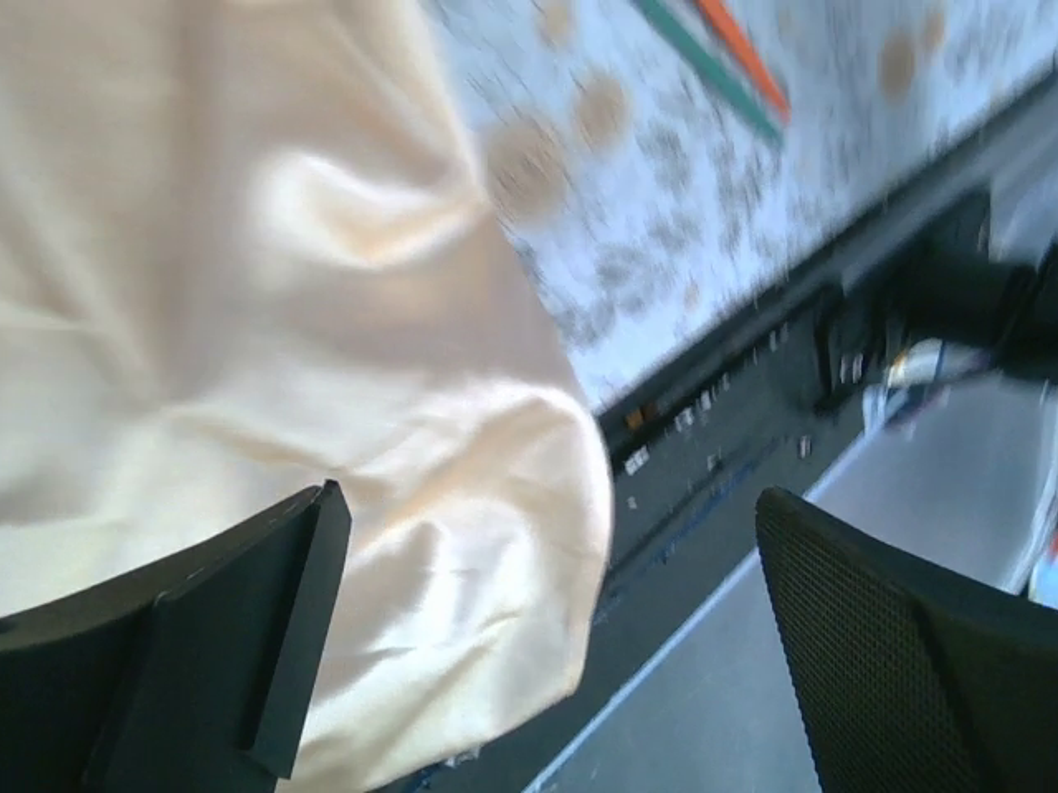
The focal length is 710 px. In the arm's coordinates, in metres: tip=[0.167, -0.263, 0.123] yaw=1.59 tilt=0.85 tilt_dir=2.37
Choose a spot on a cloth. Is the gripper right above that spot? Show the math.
Cloth: at (200, 313)
Where the gripper would land: (329, 376)
Offset right in the image ≈ -0.037 m
Offset up in the image ≈ 0.026 m
Image right, in the arm's axes = (cos(yaw), sin(yaw)) = (cos(1.59), sin(1.59)) = (-0.019, 1.000)
Image up, in the arm's axes = (-sin(yaw), cos(yaw)) = (-1.000, -0.019)
Move = offset right × image right + offset up × image up = -0.037 × (-0.019, 1.000) + 0.026 × (-1.000, -0.019) = (-0.025, -0.037) m
Target = tip + move = (0.167, -0.263) + (-0.025, -0.037) = (0.142, -0.300) m
Distance to move = √((-0.025)² + (-0.037)²) = 0.045 m
Lined up (within 0.02 m)? 0.045 ≥ 0.02, so no
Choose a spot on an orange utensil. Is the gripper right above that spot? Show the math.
Orange utensil: at (756, 75)
Where the gripper would land: (329, 376)
Offset right in the image ≈ 0.203 m
Offset up in the image ≈ 0.107 m
Image right, in the arm's axes = (cos(yaw), sin(yaw)) = (cos(1.59), sin(1.59)) = (-0.019, 1.000)
Image up, in the arm's axes = (-sin(yaw), cos(yaw)) = (-1.000, -0.019)
Move = offset right × image right + offset up × image up = 0.203 × (-0.019, 1.000) + 0.107 × (-1.000, -0.019) = (-0.111, 0.201) m
Target = tip + move = (0.167, -0.263) + (-0.111, 0.201) = (0.056, -0.062) m
Distance to move = √((-0.111)² + 0.201²) = 0.230 m
Lined up (within 0.02 m)? 0.230 ≥ 0.02, so no
